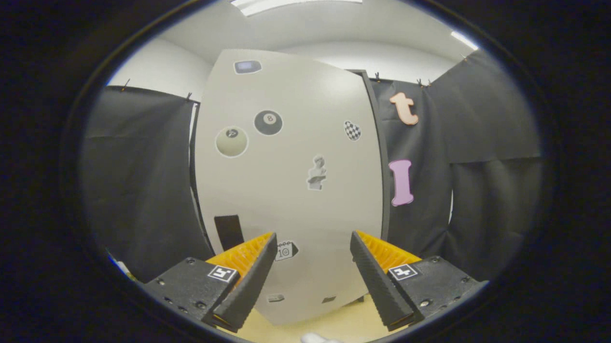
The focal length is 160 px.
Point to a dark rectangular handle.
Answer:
(229, 231)

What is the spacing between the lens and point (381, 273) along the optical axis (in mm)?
71

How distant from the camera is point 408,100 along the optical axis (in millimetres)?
714

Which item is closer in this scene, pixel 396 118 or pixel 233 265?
pixel 233 265

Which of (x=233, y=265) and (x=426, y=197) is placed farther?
(x=426, y=197)

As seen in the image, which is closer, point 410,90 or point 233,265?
point 233,265

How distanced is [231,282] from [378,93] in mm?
1044

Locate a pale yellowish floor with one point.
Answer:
(334, 323)

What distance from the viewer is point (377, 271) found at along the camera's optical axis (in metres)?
0.076

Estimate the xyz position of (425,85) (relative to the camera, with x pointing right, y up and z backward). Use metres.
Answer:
(0.807, 0.691, -0.676)

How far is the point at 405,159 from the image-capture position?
74.0 cm

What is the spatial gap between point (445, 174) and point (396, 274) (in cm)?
103.3

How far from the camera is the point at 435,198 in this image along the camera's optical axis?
0.719m

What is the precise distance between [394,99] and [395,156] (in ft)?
1.294

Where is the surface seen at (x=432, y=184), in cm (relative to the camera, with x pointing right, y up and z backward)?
(75.7, -7.9, -72.3)

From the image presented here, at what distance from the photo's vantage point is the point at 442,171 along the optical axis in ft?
2.304

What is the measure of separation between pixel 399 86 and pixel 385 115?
0.948 ft

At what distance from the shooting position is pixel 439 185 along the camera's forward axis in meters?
0.710

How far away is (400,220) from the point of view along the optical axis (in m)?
0.772
